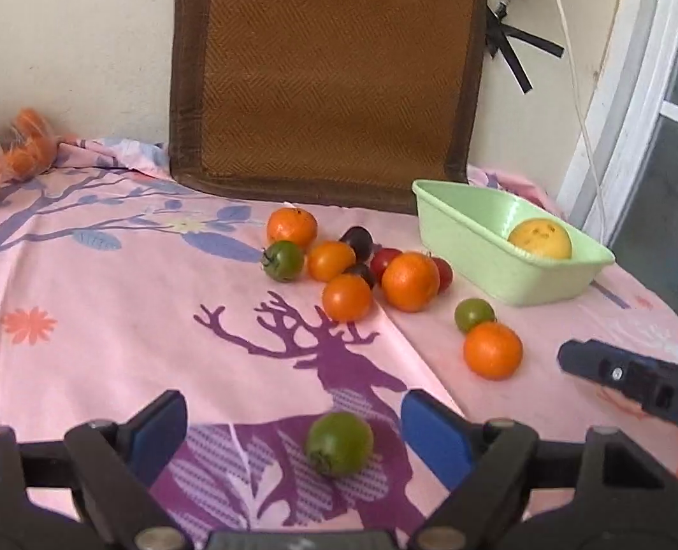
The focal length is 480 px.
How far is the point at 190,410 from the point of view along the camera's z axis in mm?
207

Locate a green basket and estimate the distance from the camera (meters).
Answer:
(493,257), 0.375 meters

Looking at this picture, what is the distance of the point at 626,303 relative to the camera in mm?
471

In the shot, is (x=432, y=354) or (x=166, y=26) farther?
(x=166, y=26)

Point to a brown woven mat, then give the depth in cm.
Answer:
(327,60), 51.5 cm

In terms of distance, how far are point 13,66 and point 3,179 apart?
150 mm

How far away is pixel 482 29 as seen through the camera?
553mm

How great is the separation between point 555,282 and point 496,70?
15.18 inches

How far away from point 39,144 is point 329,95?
13.14 inches

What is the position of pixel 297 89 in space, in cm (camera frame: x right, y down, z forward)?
(-4.5, -21.6, 52.1)

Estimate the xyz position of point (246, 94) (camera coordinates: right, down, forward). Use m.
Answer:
(-0.103, -0.206, 0.507)

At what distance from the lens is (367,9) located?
19.50 inches

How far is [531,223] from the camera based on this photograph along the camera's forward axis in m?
0.42

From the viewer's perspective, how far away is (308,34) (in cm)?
49.3

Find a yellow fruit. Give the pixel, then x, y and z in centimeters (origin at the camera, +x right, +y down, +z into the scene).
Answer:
(539,238), at (18.2, -3.4, 40.3)

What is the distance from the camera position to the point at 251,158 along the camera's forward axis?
1.769 feet

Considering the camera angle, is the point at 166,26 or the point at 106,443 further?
the point at 166,26

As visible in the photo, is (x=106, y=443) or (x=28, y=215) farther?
(x=28, y=215)

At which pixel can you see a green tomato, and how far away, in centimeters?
[338,443], 19.1 centimeters

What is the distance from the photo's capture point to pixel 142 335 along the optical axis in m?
0.24

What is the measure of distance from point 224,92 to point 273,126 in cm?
7.0
